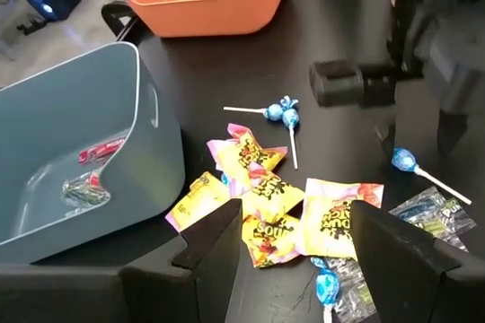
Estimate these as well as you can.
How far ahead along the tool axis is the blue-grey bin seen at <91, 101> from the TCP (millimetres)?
Approx. 287 mm.
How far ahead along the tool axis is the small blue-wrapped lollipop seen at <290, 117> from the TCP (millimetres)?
Approx. 247 mm.
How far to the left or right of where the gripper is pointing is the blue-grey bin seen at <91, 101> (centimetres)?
Approximately 24.6 cm left.
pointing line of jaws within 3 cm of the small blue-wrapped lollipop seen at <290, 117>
Yes
